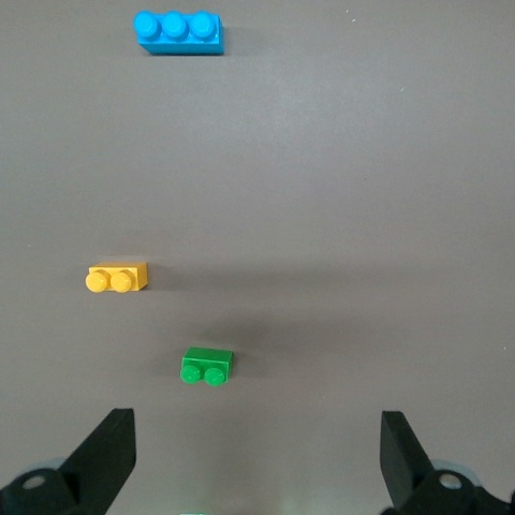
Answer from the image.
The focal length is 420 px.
1. If the gripper shifted slightly right, as seen from its camera, would its distance to the small orange-yellow two-stud plastic block @ <122, 278> become larger or smaller?
larger
2. Which way would a fan aimed from the small orange-yellow two-stud plastic block @ <122, 278> at the green two-stud plastic brick @ <208, 365> push the air, right or left as seen by the camera?
right
